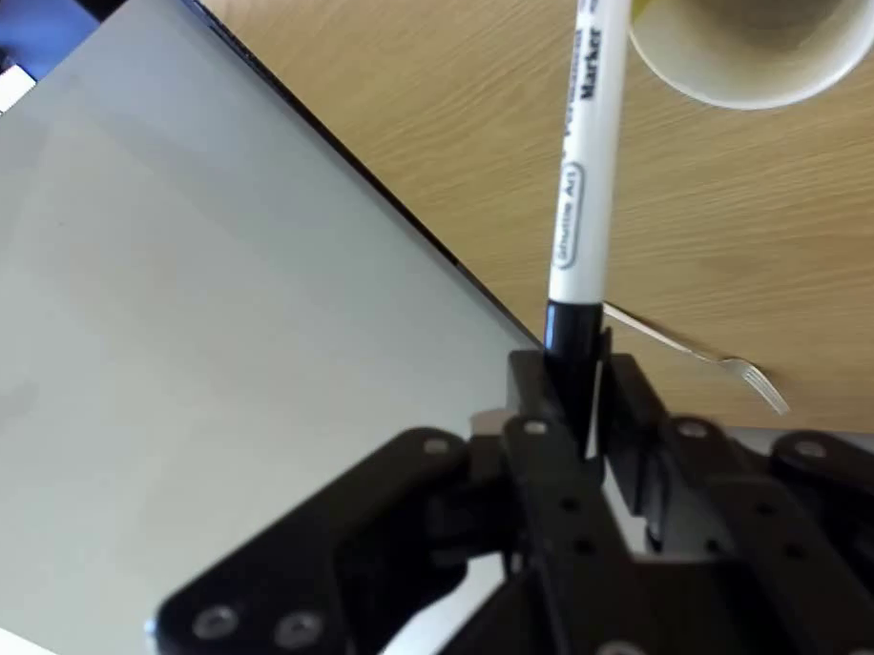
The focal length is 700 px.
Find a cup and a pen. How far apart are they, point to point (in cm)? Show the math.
Cup: pixel (750, 36), depth ≈ 34.7 cm
Pen: pixel (568, 370), depth ≈ 15.6 cm
Offset in the image plane ≈ 19.4 cm
Depth offset = 34.7 − 15.6 = 19.1 cm
Distance = √(offset in the image plane² + depth offset²) = √(19.4² + 19.1²) = 27.2 cm
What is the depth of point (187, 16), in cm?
78.9
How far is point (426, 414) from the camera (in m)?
0.942
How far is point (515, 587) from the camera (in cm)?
9.1
